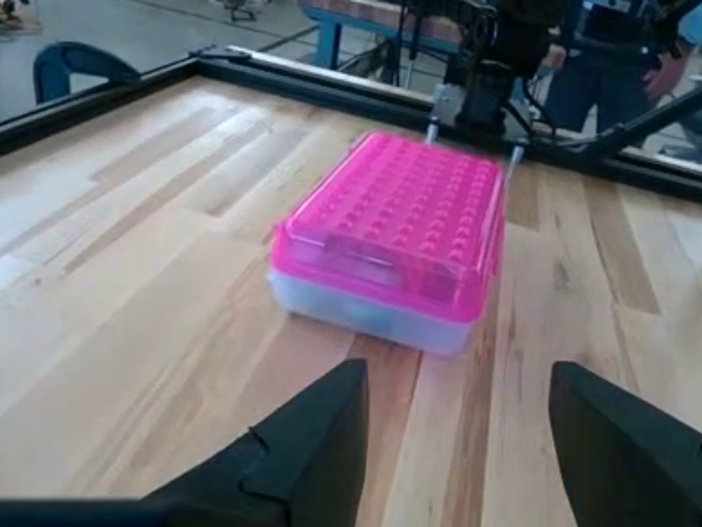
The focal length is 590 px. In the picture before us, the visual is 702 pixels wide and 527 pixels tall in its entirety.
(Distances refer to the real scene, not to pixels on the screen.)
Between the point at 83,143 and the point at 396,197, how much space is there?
12.60 inches

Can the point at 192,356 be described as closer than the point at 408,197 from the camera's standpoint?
Yes

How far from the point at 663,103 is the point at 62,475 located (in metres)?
0.744

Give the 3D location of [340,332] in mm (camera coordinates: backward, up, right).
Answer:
(-369, -44, -6)

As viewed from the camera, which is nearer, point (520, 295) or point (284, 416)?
point (284, 416)

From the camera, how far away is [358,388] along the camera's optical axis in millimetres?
92

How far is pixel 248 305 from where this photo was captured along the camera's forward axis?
381 mm

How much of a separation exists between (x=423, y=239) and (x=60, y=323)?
0.210 m

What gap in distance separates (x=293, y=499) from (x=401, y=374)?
287 mm

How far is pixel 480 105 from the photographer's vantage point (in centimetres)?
70.9

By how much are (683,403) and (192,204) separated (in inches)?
15.38

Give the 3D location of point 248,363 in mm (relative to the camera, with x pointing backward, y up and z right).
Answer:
(-334, -56, -56)

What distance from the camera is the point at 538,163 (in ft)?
2.394

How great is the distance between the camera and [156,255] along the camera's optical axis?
41.6 cm

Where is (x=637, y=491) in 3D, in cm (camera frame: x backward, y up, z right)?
(-6.9, -2.9, 3.6)

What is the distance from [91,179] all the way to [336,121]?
321 millimetres

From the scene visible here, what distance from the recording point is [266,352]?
0.345 m

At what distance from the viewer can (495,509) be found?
26.7cm

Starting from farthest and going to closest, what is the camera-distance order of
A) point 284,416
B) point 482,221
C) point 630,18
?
point 630,18 > point 482,221 > point 284,416

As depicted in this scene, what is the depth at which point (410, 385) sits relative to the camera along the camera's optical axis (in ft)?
1.101

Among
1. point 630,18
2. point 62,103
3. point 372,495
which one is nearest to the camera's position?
point 372,495

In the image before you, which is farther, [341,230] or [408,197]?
[408,197]

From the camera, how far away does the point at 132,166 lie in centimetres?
53.2
